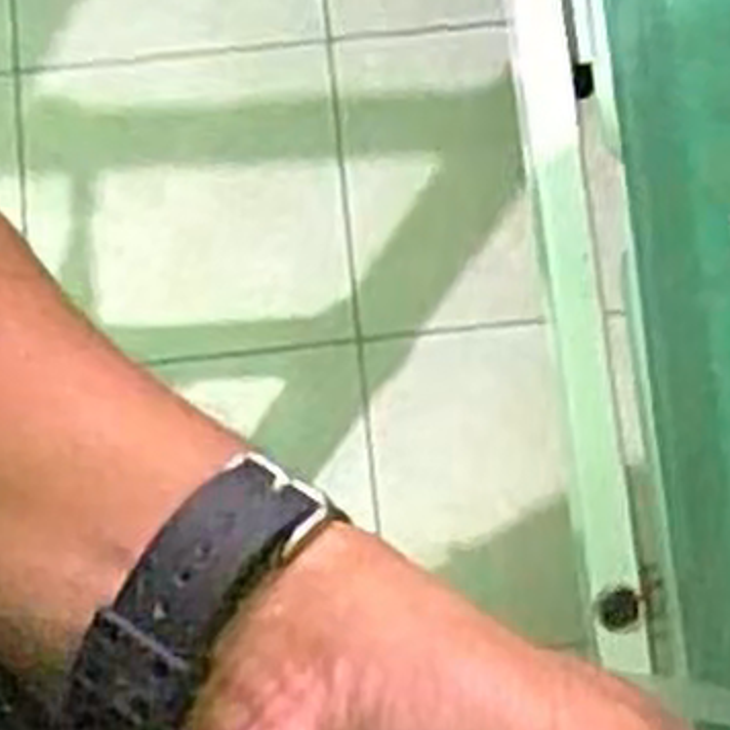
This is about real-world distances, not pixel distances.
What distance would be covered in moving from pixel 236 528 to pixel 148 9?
1.312 meters

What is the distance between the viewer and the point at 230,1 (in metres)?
1.552

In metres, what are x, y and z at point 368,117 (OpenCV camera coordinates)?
(0.004, -0.228, 1.523)

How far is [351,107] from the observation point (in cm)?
152.9

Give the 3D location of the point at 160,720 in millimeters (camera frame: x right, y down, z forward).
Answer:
(-41, 71, 323)

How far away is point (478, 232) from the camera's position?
56.79 inches

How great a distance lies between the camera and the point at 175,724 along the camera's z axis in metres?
0.324

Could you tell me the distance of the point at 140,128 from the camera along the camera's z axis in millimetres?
1558

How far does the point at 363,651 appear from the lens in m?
0.307

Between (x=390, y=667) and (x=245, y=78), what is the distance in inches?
50.63

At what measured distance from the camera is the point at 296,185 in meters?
1.512

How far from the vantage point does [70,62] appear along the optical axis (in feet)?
5.217

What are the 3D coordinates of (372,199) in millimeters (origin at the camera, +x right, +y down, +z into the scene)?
(7, -150, 1496)

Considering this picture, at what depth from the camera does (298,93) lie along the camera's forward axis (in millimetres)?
1534

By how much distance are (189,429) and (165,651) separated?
56 millimetres

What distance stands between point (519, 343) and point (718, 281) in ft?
2.120

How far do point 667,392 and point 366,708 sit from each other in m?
0.531
